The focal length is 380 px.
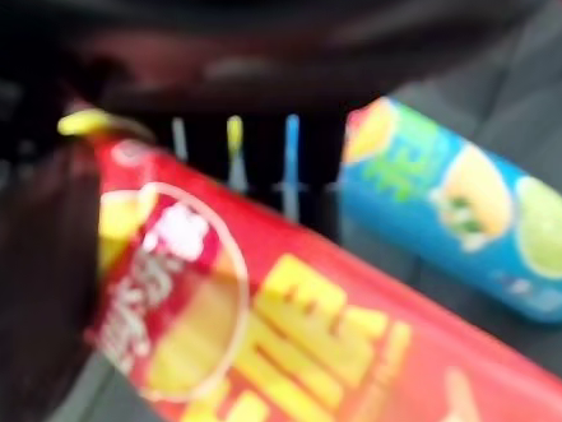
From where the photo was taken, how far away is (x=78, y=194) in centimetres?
6.4

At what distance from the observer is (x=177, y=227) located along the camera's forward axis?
0.251ft

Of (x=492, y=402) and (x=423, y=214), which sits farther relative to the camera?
(x=423, y=214)

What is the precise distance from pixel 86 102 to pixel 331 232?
0.241 feet

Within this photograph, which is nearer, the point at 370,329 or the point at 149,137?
the point at 370,329

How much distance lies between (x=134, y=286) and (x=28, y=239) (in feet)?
0.081

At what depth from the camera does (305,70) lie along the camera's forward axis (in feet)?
0.185

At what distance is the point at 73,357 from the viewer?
80 mm

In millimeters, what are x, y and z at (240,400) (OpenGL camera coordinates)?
(-8, -35, -73)

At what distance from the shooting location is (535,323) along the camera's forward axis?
22.3cm

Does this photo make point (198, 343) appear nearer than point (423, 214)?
Yes

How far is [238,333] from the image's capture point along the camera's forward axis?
0.239 ft

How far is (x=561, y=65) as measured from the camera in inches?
13.40

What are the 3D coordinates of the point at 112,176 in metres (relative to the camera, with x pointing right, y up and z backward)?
(-0.036, 0.007, -0.080)

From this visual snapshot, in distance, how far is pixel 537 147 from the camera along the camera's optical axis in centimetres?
31.8

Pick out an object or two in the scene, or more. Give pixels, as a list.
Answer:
- blue can [486, 221]
- red can [270, 361]

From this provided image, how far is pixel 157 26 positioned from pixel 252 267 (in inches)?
1.75

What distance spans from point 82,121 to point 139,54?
0.043 m
